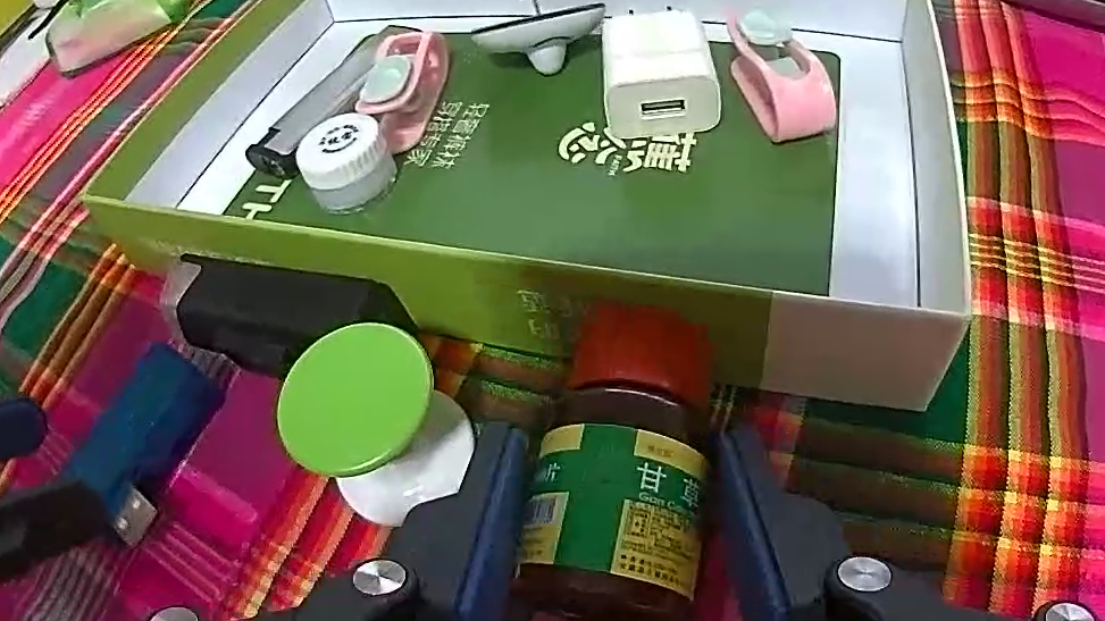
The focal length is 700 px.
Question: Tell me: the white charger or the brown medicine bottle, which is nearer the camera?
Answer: brown medicine bottle

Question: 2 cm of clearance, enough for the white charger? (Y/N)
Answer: N

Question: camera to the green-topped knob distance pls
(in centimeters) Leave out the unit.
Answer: 12.4

